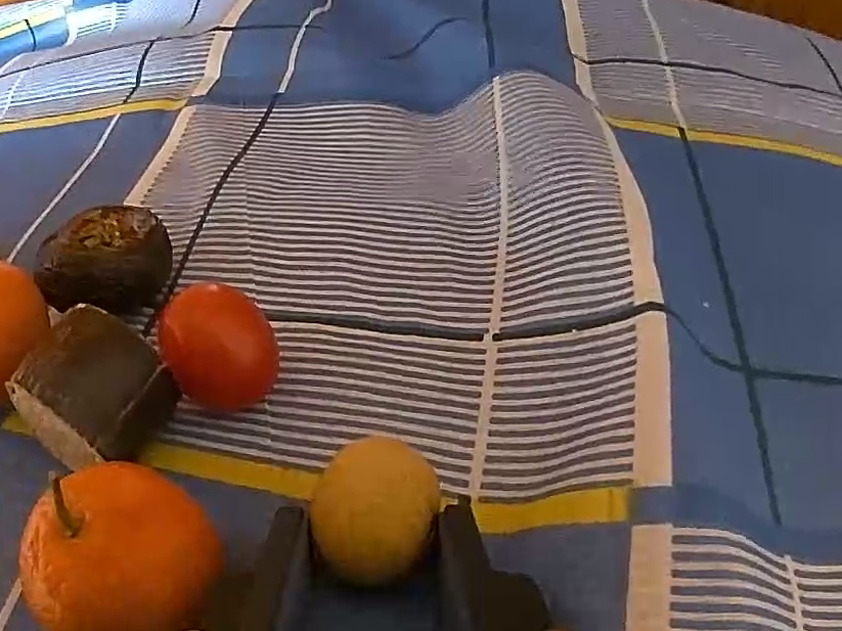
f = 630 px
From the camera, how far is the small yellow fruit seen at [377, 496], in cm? 10.9 cm
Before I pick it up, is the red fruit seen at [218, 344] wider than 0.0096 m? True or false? true
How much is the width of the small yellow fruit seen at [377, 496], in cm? 2.2 cm
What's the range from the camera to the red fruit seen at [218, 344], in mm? 133 mm
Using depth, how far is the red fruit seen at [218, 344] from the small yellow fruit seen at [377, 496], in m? 0.050 m
